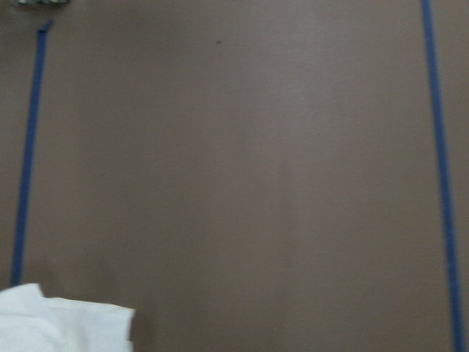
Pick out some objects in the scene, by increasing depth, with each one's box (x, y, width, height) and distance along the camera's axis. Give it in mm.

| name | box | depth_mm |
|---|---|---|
| white cloth | [0, 284, 134, 68] | 299 |
| blue tape strip | [421, 0, 44, 352] | 315 |
| blue tape strip | [10, 20, 43, 267] | 321 |

